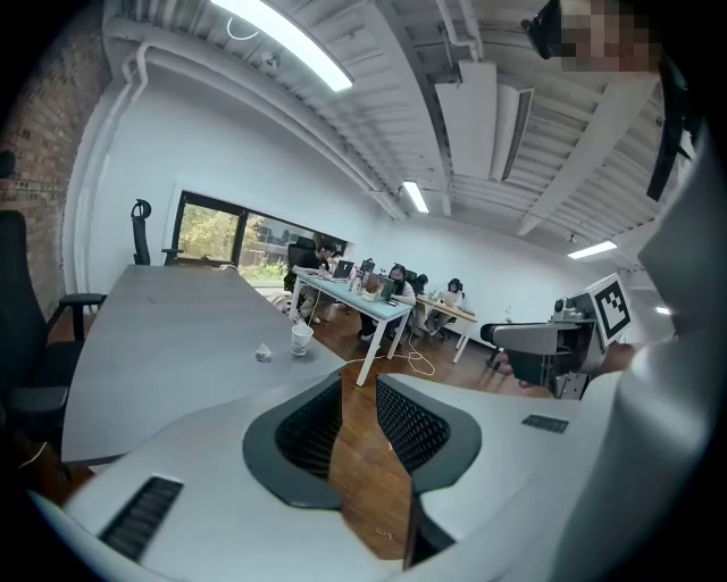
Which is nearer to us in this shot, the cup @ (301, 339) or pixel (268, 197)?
cup @ (301, 339)
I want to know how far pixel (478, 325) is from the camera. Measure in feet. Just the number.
11.5
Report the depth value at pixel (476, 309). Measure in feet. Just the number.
11.6
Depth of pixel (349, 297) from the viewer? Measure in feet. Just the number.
5.0
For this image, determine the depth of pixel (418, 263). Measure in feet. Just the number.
13.8
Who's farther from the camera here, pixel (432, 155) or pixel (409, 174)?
pixel (409, 174)
